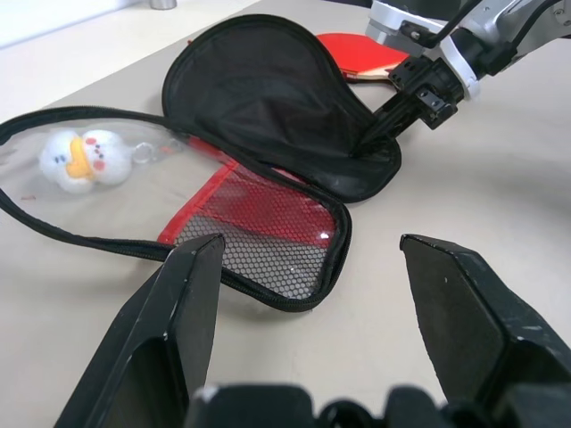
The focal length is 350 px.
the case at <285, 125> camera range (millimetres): 347
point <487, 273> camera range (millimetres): 72
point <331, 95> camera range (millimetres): 365
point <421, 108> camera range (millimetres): 289
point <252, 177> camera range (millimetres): 304
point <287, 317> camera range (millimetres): 218
